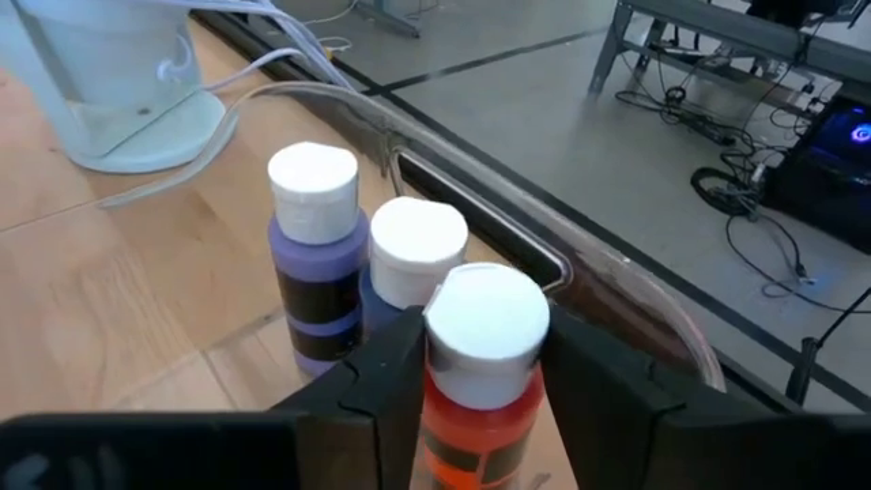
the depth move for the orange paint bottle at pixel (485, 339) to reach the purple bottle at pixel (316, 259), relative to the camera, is farther
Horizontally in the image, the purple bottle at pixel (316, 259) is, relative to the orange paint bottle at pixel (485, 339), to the left.
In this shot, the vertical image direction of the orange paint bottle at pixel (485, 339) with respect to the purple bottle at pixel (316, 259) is down.
